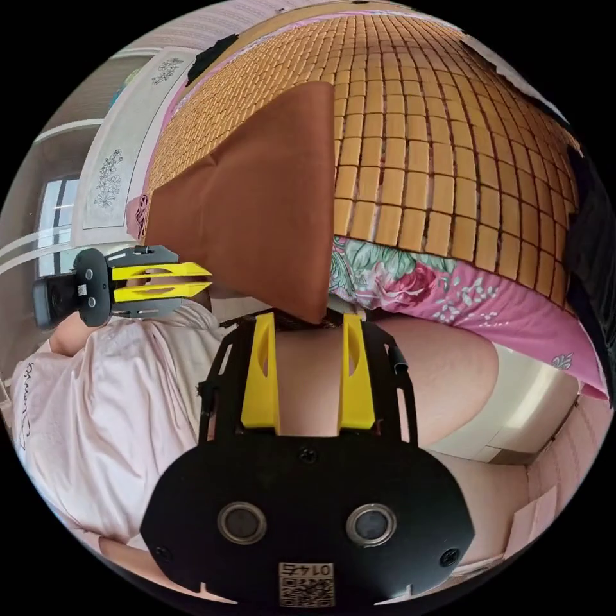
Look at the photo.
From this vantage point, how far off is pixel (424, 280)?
Depth: 6.3 inches.
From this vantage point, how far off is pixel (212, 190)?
Depth: 10.7 inches.
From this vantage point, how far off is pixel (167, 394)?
Depth: 7.0 inches.
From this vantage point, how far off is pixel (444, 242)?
Depth: 5.4 inches.
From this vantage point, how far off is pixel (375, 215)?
Depth: 6.7 inches.
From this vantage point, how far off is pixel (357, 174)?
Depth: 6.6 inches.
